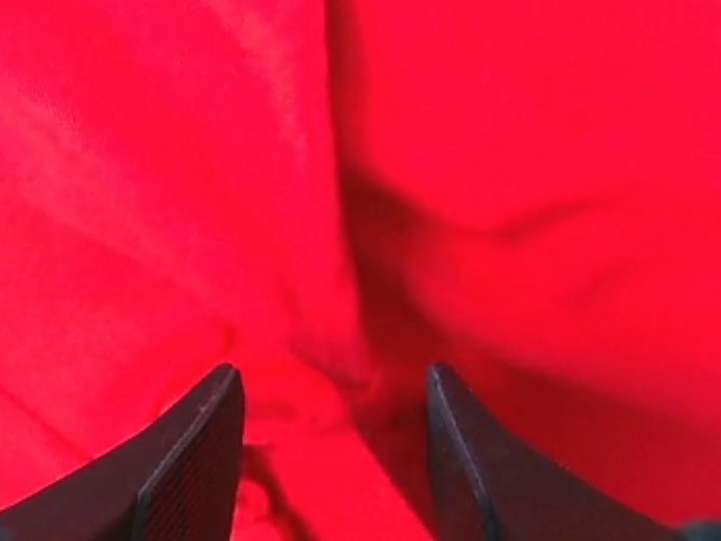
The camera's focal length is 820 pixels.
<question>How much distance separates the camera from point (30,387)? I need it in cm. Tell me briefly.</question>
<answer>Approximately 24.9 cm.</answer>
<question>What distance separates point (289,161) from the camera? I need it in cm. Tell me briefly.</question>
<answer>Around 17.0 cm.</answer>
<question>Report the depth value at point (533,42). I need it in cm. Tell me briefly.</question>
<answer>The depth is 15.1 cm.</answer>
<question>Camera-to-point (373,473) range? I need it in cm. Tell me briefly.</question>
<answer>The camera is 18.2 cm from point (373,473).</answer>
